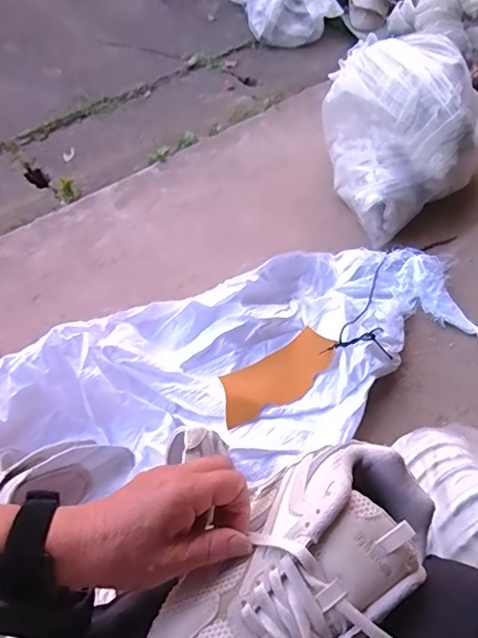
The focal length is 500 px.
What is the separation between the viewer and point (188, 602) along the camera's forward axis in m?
0.325

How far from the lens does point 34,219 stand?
4.442 feet

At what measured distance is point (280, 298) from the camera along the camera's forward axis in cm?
105.1

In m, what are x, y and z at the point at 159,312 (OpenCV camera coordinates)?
(-0.165, -0.013, 1.053)

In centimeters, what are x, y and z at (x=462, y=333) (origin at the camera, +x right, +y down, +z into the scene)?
(44.6, 3.0, 97.9)

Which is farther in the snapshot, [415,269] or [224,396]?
[415,269]

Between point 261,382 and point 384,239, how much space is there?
50.4 centimetres

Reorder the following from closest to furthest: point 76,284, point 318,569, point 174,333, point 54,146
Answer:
point 318,569 → point 174,333 → point 76,284 → point 54,146

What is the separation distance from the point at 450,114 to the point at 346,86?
30.8cm

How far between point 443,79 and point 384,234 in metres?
0.349

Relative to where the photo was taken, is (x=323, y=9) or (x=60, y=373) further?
(x=323, y=9)

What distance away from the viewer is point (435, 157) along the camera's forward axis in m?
1.074

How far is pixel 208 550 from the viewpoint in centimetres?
32.3

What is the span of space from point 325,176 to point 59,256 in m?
0.711

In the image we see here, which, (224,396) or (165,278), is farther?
(165,278)

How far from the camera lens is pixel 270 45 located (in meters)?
2.094

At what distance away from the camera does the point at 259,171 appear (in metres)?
1.412

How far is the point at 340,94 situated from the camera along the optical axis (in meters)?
1.278

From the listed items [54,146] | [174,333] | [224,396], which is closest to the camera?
[224,396]

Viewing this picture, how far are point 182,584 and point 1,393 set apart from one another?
64.6cm

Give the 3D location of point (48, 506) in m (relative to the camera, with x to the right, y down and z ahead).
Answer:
(-0.123, 0.122, 0.325)

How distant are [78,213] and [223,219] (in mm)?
391

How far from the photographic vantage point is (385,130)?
1151 mm
